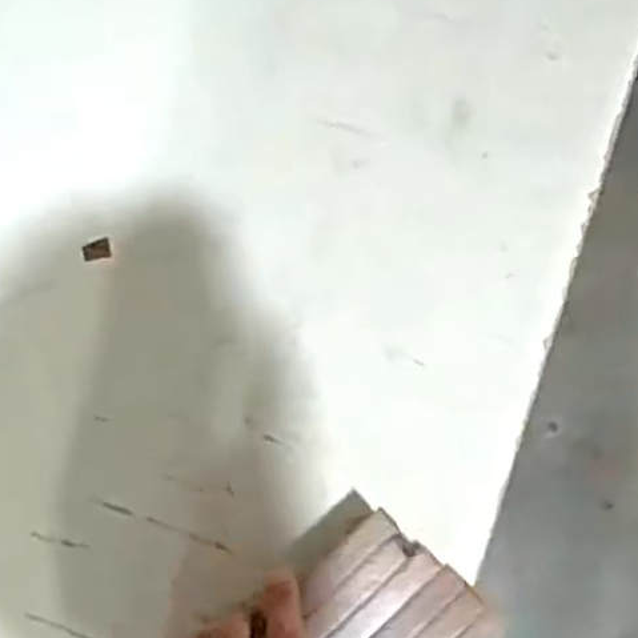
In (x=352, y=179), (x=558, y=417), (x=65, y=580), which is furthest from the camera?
(x=558, y=417)

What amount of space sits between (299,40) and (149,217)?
0.167 m

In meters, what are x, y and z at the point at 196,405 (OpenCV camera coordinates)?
(-0.078, 0.056, 0.620)

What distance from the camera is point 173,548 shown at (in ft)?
1.944

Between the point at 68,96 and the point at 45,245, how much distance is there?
12.1cm

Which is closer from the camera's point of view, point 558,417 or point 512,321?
point 512,321

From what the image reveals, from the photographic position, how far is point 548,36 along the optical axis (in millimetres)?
707

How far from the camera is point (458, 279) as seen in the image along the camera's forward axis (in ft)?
2.121

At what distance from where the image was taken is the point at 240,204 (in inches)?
26.19

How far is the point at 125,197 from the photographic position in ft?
2.221

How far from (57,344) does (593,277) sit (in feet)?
3.523

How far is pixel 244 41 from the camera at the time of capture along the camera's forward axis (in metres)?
0.715

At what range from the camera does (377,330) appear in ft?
2.105

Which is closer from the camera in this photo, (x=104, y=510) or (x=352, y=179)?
(x=104, y=510)

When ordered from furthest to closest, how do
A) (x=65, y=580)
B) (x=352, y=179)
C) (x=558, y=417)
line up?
(x=558, y=417)
(x=352, y=179)
(x=65, y=580)

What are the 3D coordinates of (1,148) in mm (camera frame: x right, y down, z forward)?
(-223, -119, 703)

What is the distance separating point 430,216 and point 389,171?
4.4 centimetres

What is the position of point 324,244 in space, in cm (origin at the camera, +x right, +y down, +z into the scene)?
(0.3, -4.8, 65.6)

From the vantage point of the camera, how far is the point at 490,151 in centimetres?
67.4

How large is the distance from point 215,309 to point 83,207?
0.123m

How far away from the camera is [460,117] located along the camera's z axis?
2.254 ft

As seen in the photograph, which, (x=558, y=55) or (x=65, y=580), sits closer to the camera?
(x=65, y=580)

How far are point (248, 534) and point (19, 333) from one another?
7.83 inches
